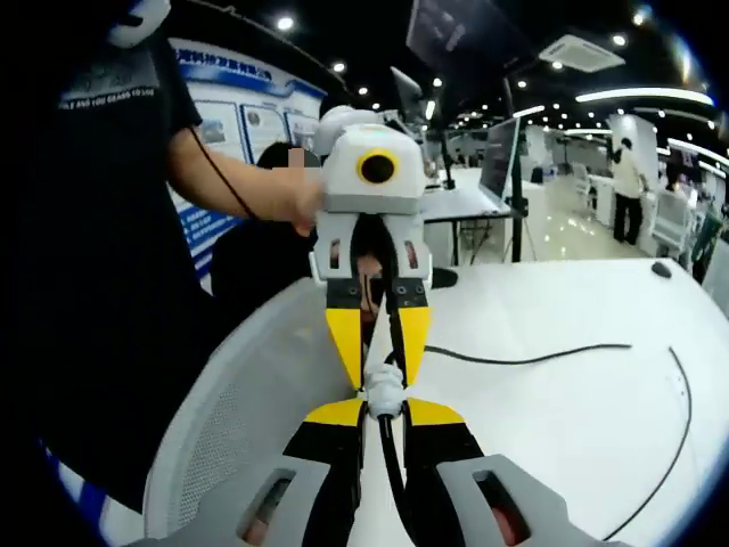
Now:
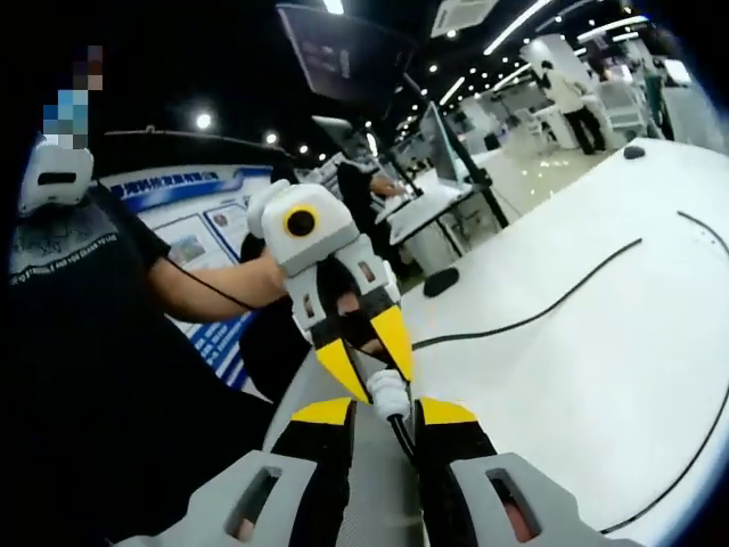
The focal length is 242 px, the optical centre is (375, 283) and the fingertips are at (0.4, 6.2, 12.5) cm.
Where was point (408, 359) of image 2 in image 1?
[416, 362]
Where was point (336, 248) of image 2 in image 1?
[388, 212]
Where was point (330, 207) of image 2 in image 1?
[412, 171]
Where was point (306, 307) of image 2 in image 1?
[332, 253]
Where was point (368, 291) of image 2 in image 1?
[406, 276]
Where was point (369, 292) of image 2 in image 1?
[407, 278]
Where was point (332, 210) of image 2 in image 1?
[412, 174]
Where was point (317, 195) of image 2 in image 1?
[409, 152]
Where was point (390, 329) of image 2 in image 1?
[414, 328]
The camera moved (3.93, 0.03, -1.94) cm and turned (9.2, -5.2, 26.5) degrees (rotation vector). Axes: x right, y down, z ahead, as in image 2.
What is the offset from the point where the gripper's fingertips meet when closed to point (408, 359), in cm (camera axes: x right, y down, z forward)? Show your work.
Match in image 1: (416, 362)
Lens distortion: small
Without the rotation = (416, 362) rotated by (-9.2, 5.2, -26.5) degrees = (485, 374)
Disparity in x = 485 − 408 = 77 px
Pixels from centre = 485 − 375 = 110 px
Depth = (focal length × move right − pixels from centre × move ahead) / disparity = (242 × 3.93 − 110 × (-1.94)) / 77 = (951.06 − (-213.4)) / 77 = 1164.46 / 77 = 15.1 cm
Right of the camera ≈ 2.2 cm
Down from the camera ≈ 4.9 cm
From the fingertips = (right, down, depth) − fingertips = (2.2, 4.9, 15.1) − (0.4, 6.2, 12.5) = (1.8, -1.3, 2.6) cm
Would the fingertips close on that exact spot? no
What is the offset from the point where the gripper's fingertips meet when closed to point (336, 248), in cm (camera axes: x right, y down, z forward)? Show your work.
Match in image 1: (388, 212)
Lens distortion: small
Without the rotation = (388, 212) rotated by (-9.2, 5.2, -26.5) degrees = (385, 248)
Disparity in x = 385 − 336 = 49 px
Pixels from centre = 385 − 375 = 10 px
Depth = (focal length × move right − pixels from centre × move ahead) / disparity = (242 × 3.93 − 10 × (-1.94)) / 49 = (951.06 − (-19.4)) / 49 = 970.46 / 49 = 19.8 cm
Right of the camera = (x − centre x) × depth / focal length = (336 − 375) × 19.8 / 242 = -3.2 cm
Down from the camera = (y − centre y) × depth / focal length = (248 − 283) × 19.8 / 242 = -2.9 cm
From the fingertips = (right, down, depth) − fingertips = (-3.2, -2.9, 19.8) − (0.4, 6.2, 12.5) = (-3.6, -9.1, 7.3) cm
Would the fingertips close on that exact spot? no
